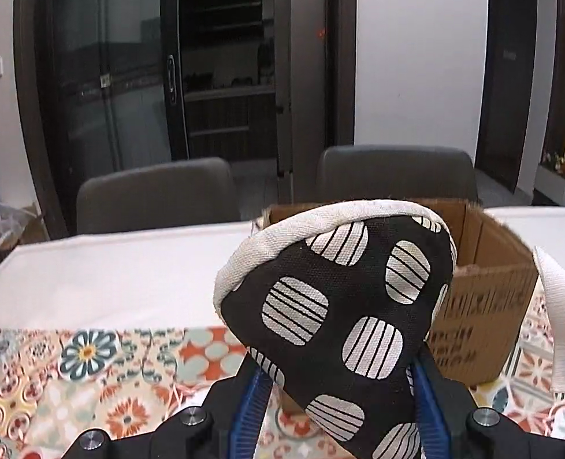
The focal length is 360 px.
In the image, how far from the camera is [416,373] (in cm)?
9.1

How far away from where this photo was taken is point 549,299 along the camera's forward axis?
121 mm

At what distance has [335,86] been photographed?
1386mm

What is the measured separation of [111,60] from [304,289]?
169.3cm

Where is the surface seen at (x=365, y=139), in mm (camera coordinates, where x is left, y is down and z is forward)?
(-343, -385, 1443)

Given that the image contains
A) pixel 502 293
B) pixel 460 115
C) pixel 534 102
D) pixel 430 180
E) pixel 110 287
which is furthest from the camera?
pixel 534 102

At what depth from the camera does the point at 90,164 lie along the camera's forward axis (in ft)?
5.210

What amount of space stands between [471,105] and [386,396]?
1.620 m

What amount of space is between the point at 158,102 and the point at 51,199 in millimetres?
760

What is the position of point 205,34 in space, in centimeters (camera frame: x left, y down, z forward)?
(81.7, -190.8, 306.8)

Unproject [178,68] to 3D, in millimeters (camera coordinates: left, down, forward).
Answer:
(468, -693, 1382)

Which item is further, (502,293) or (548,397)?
(548,397)

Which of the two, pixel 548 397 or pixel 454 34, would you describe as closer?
pixel 548 397

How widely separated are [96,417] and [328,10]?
1.596 meters

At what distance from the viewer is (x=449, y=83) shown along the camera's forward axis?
4.316 ft

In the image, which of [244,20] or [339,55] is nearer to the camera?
[339,55]

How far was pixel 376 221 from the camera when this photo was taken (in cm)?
9.6

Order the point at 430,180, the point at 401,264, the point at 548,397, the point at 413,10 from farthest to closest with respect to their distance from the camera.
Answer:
1. the point at 413,10
2. the point at 430,180
3. the point at 548,397
4. the point at 401,264

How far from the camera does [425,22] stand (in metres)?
1.199

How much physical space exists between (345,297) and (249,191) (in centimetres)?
281.9

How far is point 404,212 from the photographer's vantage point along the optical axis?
0.327 feet

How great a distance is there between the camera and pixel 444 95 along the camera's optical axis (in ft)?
4.410

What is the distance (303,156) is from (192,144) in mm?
1996
